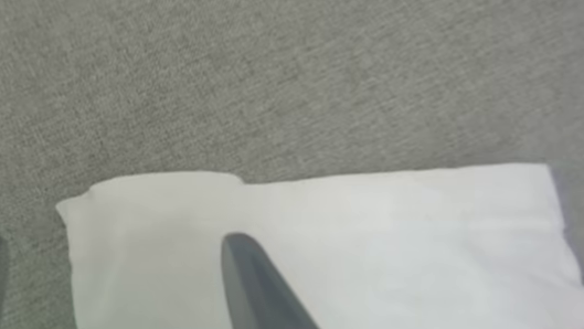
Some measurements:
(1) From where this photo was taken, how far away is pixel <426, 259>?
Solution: 6.6 inches
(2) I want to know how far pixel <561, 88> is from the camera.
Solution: 7.7 inches
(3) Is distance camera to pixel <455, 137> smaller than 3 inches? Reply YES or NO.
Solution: NO
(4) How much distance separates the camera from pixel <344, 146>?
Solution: 6.7 inches
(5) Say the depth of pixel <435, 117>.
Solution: 7.1 inches
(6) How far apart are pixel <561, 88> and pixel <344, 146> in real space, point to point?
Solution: 2.9 inches
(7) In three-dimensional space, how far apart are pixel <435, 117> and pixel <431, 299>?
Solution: 2.1 inches
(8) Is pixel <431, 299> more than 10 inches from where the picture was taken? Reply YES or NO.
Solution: NO
